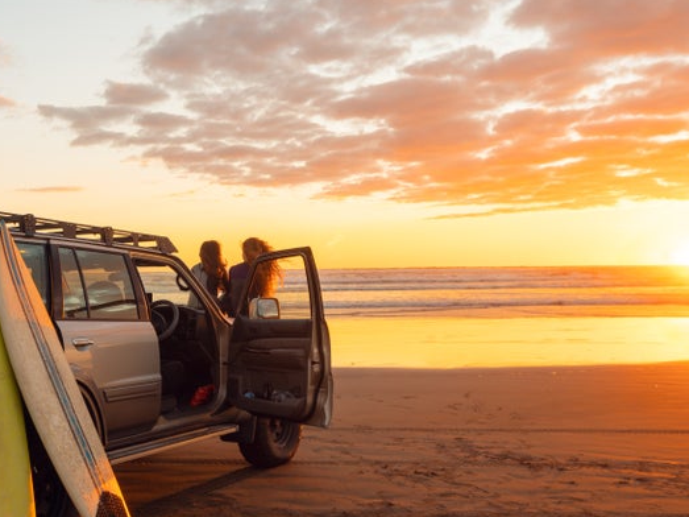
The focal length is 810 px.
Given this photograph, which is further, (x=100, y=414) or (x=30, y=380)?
(x=100, y=414)

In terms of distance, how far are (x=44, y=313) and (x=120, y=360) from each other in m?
0.79

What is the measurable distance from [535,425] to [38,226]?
5498 millimetres

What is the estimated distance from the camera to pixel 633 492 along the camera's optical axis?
5.80m

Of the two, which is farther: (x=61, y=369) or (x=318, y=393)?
(x=318, y=393)

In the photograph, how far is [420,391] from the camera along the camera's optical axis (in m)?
10.7

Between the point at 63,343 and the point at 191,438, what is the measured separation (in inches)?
55.1

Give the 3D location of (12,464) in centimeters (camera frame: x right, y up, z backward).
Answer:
(-167, -104, -414)

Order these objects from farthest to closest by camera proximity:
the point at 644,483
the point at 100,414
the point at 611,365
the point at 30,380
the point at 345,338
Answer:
1. the point at 345,338
2. the point at 611,365
3. the point at 644,483
4. the point at 100,414
5. the point at 30,380

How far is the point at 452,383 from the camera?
1140cm

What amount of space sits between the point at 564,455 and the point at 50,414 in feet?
14.9

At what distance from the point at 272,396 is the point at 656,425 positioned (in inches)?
184

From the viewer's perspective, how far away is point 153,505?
224 inches

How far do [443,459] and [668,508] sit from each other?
2.05m

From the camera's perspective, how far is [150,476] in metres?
6.56

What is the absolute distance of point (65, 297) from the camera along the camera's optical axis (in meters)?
5.11

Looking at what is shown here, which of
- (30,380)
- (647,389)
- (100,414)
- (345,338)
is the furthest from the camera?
(345,338)

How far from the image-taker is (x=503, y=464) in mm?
6696

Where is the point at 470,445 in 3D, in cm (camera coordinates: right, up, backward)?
(118, -174, -754)

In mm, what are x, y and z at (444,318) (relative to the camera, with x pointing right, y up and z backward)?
(3127, -1874, -25238)

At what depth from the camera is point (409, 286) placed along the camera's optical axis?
48404mm

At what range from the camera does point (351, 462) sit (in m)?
6.95

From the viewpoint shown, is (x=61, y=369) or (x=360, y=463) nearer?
(x=61, y=369)
